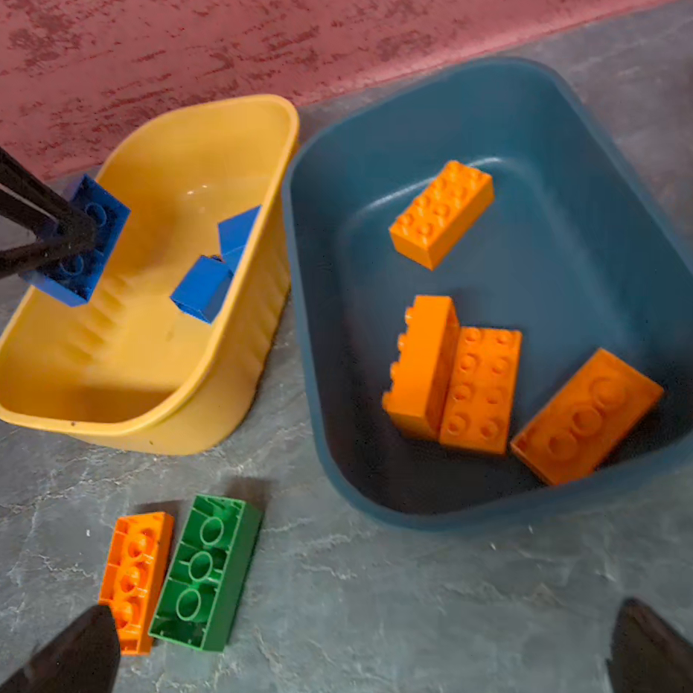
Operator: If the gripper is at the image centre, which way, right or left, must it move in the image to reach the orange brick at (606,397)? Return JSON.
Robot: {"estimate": "right"}
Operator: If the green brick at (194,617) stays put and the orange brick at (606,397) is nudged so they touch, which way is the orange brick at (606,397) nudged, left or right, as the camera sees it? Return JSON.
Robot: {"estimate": "left"}
